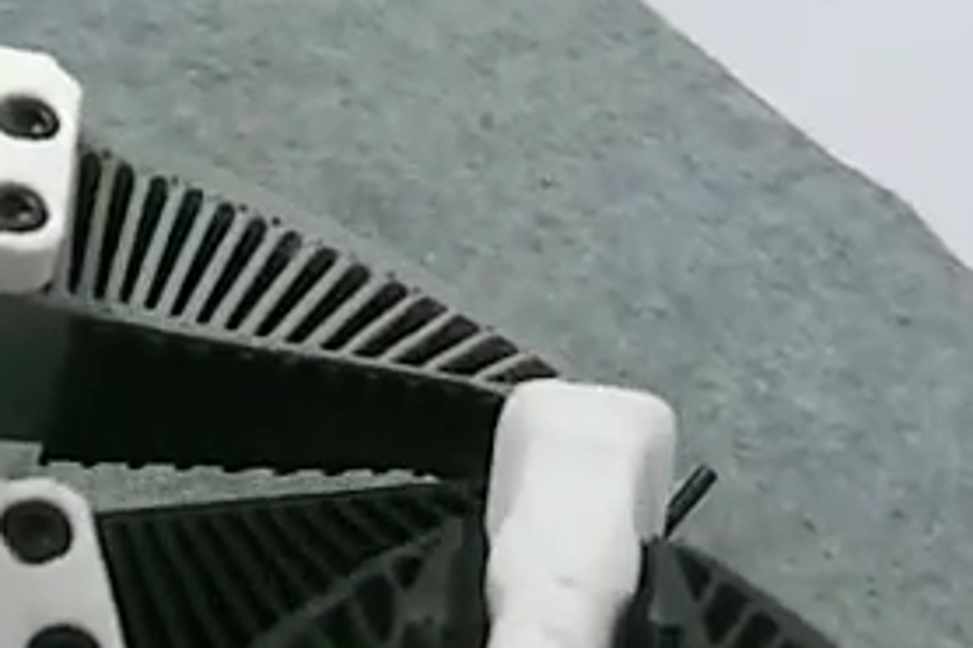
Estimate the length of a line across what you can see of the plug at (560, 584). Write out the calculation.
True size ≈ 1.1 cm
Opposite edges: (488, 574), (633, 596)
Size in pixels = √((633 - 488)² + (596 - 574)²) = 147 px
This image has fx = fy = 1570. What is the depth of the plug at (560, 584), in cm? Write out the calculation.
Distance = focal length · true size / size in pixels = 1570 · 1.1 / 147 = 11.7 cm
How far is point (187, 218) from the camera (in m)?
0.151
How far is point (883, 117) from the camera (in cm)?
58.9
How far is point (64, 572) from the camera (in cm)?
11.5
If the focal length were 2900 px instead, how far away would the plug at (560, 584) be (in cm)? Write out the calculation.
Distance = focal length · true size / size in pixels = 2900 · 1.1 / 147 = 21.7 cm
